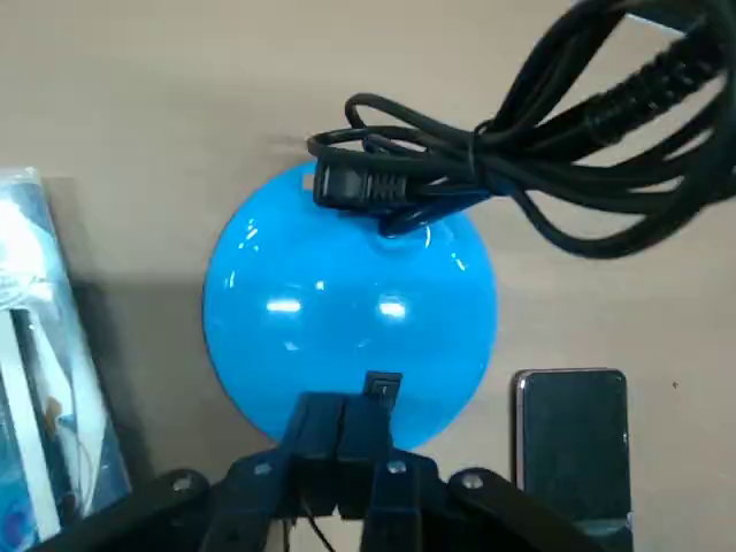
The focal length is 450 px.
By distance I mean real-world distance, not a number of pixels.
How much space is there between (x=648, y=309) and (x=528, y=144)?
0.223 meters

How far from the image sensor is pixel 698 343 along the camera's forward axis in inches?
11.29

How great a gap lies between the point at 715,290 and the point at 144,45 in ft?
1.186

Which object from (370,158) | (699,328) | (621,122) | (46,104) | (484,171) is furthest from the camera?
(699,328)

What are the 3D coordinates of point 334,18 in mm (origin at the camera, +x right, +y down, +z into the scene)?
(-18, -129, 217)

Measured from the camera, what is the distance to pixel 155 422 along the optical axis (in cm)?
17.8

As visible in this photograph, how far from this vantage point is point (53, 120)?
173 millimetres

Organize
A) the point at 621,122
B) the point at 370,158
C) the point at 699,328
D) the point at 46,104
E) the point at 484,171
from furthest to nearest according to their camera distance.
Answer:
1. the point at 699,328
2. the point at 46,104
3. the point at 370,158
4. the point at 484,171
5. the point at 621,122

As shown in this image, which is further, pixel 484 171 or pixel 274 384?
pixel 274 384

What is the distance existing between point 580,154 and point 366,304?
0.119m

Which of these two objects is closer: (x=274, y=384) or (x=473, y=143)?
(x=473, y=143)

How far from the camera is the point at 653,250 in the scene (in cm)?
28.0

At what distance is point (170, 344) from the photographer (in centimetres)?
18.2

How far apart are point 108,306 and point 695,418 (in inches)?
13.24

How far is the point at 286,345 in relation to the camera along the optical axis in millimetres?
187

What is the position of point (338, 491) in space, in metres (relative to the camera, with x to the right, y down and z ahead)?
(-0.008, 0.052, 0.109)

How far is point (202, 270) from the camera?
188 millimetres

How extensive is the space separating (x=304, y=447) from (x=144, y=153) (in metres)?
0.142

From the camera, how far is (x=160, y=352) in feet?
0.591

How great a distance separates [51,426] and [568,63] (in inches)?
7.62

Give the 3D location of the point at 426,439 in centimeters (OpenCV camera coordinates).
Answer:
(2.5, 7.4, 20.7)

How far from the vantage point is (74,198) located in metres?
0.173

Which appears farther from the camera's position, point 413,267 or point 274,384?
point 413,267
